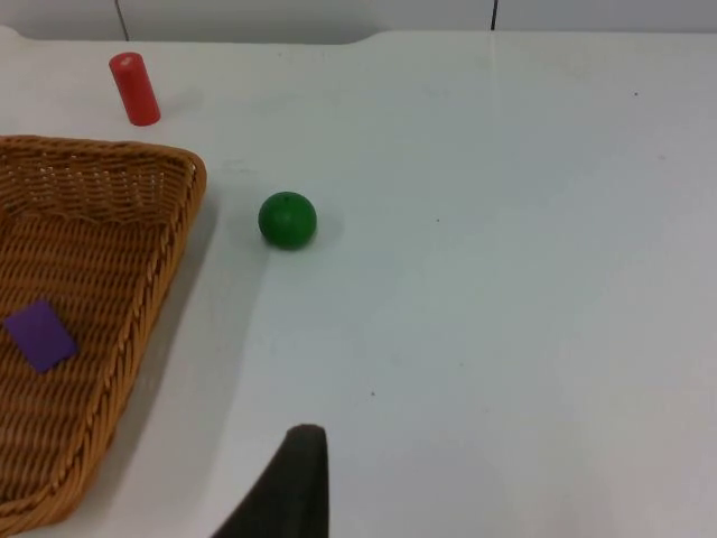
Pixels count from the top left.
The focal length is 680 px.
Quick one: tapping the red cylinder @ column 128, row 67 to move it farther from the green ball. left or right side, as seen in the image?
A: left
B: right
B
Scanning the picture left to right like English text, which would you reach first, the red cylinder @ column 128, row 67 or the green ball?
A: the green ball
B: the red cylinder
B
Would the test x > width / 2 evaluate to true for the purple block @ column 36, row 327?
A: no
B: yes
A
